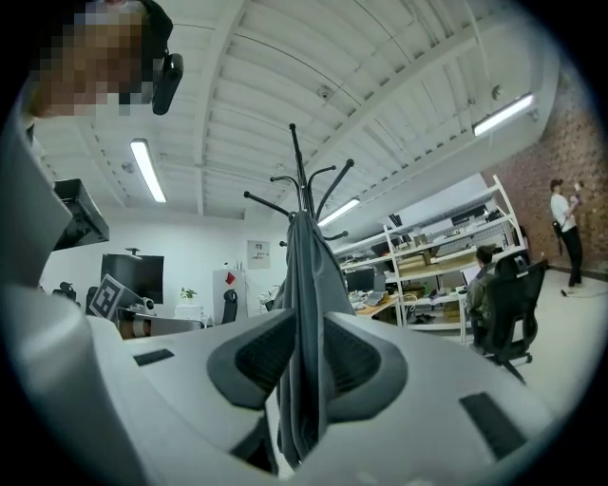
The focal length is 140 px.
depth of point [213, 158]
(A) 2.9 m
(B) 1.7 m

B

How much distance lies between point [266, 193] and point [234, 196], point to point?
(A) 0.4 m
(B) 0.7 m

B

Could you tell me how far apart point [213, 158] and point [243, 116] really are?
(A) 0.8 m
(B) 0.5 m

A

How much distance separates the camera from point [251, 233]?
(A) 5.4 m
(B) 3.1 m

B

